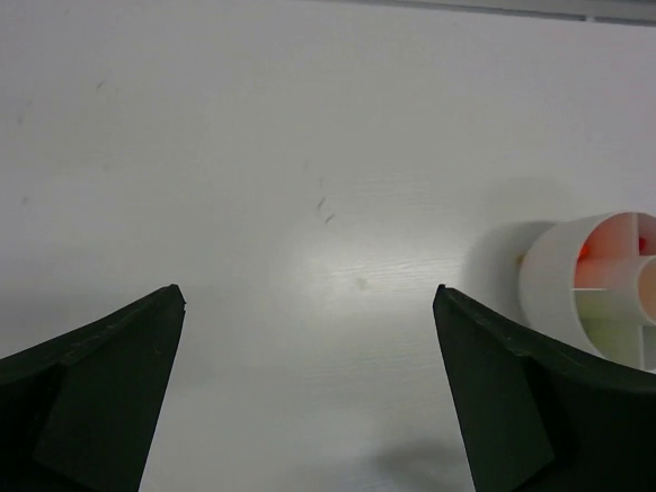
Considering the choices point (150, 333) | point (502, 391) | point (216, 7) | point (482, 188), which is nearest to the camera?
point (502, 391)

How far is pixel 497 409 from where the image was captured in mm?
98

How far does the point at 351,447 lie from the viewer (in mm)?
419

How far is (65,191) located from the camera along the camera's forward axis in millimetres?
379

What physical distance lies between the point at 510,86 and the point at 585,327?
27.2 cm

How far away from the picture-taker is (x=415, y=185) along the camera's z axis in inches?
17.95

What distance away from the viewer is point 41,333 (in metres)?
0.366

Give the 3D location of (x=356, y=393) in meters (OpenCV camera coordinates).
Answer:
(0.027, 0.142, 0.425)

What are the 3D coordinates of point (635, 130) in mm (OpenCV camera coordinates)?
(372, -141, 530)

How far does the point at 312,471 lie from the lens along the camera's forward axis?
1.344 feet

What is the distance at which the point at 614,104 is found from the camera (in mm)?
525

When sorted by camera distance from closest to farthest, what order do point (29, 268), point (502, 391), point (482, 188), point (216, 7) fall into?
point (502, 391)
point (29, 268)
point (216, 7)
point (482, 188)

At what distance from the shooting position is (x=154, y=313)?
0.124 m

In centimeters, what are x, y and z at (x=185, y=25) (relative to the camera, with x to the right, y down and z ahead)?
(-13.5, -21.0, 41.3)

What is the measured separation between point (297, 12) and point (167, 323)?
40.0 centimetres

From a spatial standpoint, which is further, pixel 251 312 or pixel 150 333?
pixel 251 312

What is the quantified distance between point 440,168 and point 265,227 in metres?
0.194

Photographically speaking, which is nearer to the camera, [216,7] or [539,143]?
[216,7]

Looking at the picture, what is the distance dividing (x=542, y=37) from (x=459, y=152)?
183 mm

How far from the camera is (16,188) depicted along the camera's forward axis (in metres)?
0.370

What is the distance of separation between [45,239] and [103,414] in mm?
338

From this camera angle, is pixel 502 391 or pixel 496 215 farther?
pixel 496 215

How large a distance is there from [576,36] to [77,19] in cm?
54.0
